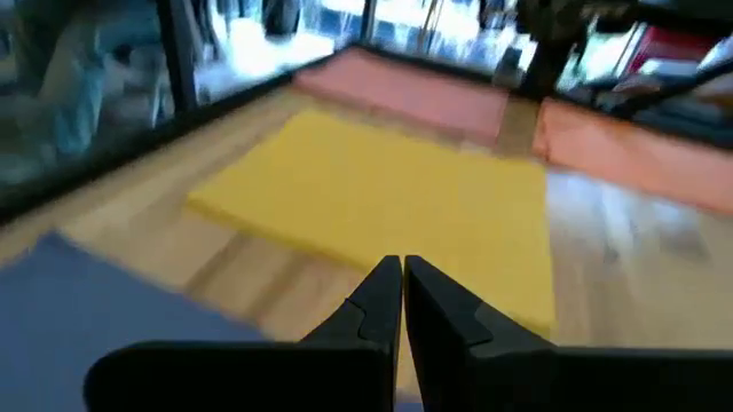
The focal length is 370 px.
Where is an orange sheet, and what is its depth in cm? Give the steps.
Location: (360, 79)
Opposite edges: (322, 65), (500, 120)
Apparent span = sqrt((500 - 322)^2 + (120 - 65)^2) = 186 px
True span ≈ 31.9 cm
Depth = focal length * true span / apparent span = 370 * 31.9 / 186 = 63.5 cm
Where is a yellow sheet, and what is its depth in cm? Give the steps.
Location: (357, 192)
Opposite edges: (253, 150), (549, 253)
Apparent span = sqrt((549 - 253)^2 + (253 - 150)^2) = 313 px
True span ≈ 32.2 cm
Depth = focal length * true span / apparent span = 370 * 32.2 / 313 = 38.1 cm
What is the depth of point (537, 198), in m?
0.42
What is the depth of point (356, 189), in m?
0.38
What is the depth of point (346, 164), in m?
0.41
